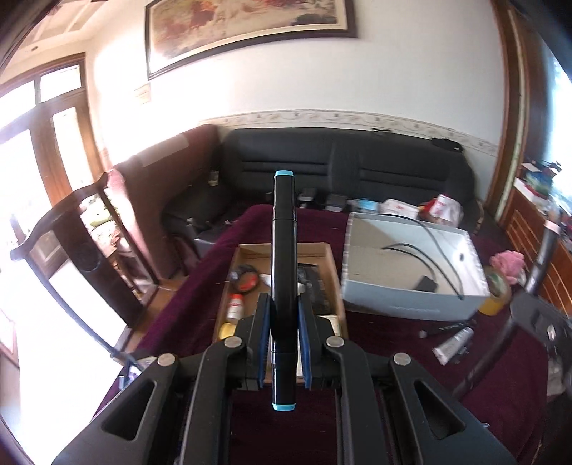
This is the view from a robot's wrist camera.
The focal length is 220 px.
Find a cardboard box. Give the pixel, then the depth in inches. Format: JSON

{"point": [330, 264], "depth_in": 17.4}

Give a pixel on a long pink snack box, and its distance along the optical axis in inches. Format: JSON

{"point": null, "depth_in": null}

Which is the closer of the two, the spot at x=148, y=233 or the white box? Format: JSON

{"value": "white box"}

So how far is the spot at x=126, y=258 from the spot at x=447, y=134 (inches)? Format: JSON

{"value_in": 98.9}

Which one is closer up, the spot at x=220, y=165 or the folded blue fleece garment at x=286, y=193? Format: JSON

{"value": null}

